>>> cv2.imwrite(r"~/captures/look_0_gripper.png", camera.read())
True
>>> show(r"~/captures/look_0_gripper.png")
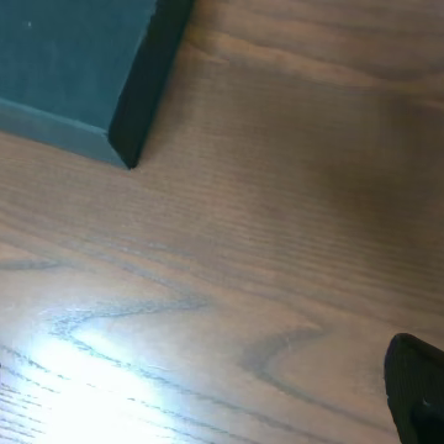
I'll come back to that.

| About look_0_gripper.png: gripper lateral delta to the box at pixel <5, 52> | 10.5cm to the left. |
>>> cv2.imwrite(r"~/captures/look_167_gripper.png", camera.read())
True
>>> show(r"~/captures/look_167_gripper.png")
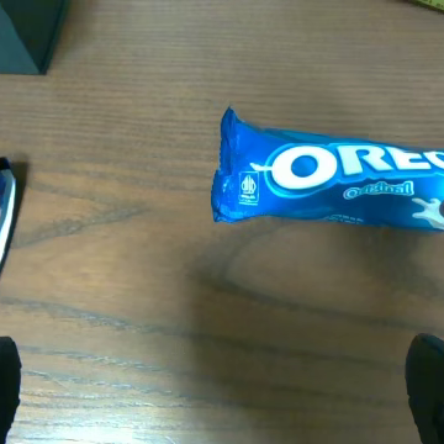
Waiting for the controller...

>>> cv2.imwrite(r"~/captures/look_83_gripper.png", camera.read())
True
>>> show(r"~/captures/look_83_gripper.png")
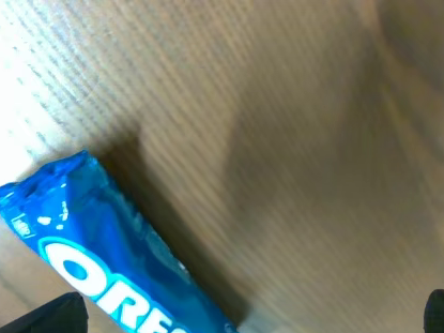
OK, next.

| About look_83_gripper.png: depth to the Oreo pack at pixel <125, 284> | 15.4cm. |
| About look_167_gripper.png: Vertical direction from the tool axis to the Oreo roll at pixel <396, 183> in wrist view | Up. |
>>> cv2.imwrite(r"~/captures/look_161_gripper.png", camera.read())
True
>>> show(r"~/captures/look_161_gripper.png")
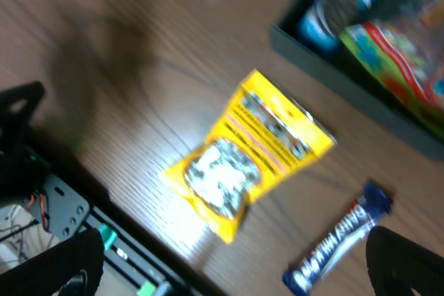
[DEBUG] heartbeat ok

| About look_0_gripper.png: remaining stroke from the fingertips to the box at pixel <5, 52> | 17.5cm. |
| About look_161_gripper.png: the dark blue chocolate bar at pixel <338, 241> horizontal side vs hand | Right. |
